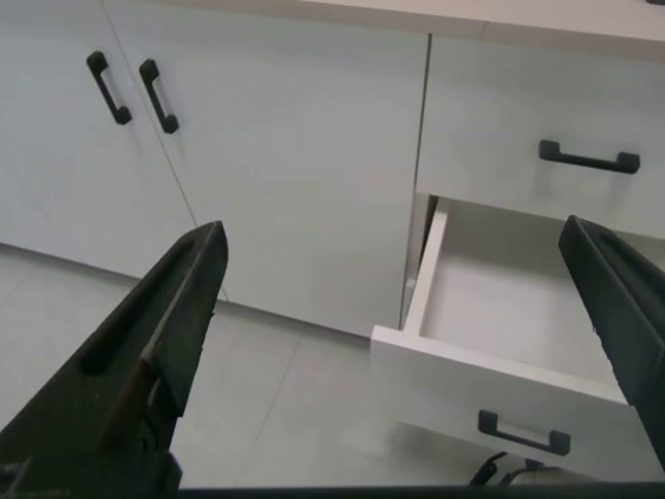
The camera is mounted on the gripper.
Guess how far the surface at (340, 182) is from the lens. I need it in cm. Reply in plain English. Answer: It's about 62.8 centimeters away.
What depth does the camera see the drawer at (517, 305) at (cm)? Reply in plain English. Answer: Its depth is about 68.0 centimeters.
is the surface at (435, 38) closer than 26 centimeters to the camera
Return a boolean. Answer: False
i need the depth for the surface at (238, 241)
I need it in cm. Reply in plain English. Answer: 80.0 centimeters.
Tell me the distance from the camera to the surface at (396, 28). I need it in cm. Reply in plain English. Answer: Approximately 43.7 centimeters.
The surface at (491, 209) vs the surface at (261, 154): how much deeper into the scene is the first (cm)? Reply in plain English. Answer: 16.1 centimeters, approximately.
